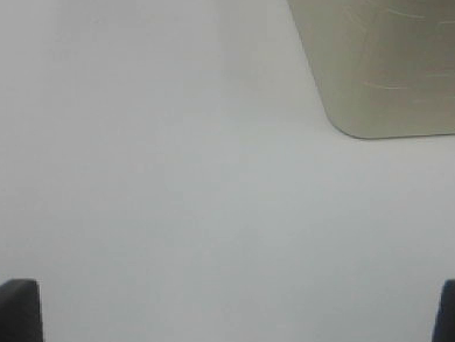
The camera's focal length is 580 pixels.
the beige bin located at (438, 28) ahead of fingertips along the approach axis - 0.290 metres
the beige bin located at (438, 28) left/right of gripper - right
